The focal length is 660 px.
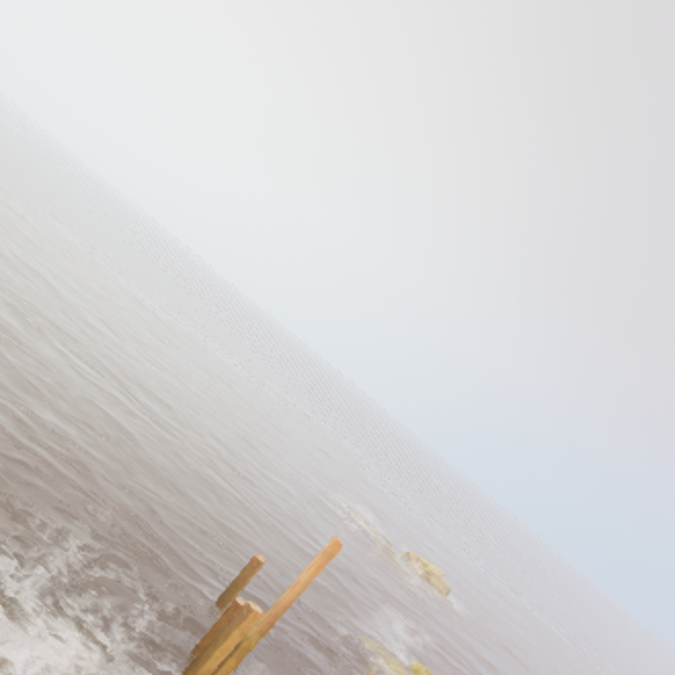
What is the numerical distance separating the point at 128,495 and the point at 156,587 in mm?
6053

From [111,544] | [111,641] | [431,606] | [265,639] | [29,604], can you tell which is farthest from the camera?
[431,606]

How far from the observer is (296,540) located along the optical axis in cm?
3751

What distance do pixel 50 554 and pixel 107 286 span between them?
59538 mm

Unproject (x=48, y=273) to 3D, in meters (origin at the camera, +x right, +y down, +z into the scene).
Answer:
(-24.04, -4.80, 56.06)

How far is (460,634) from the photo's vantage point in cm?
4563

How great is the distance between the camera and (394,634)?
34620 millimetres

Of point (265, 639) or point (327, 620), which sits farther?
point (327, 620)

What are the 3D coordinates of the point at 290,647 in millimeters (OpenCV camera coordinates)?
(-1786, 12006, 24027)

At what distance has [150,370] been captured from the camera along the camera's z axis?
50.9 m

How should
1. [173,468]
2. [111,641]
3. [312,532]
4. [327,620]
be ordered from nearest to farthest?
[111,641] → [327,620] → [173,468] → [312,532]

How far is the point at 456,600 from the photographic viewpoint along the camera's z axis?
56.4 m

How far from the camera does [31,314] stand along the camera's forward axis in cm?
4067

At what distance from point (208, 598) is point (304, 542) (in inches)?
626

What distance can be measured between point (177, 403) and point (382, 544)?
62.2 feet

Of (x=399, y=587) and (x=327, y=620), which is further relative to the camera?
(x=399, y=587)

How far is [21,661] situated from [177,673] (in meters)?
5.09

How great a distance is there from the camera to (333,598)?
3286 centimetres

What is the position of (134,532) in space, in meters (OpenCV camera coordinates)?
(-7.44, 7.32, 23.61)

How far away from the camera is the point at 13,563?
1696 cm

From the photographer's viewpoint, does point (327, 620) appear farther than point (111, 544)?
Yes

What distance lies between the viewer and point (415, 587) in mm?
46302

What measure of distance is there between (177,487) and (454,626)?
1032 inches
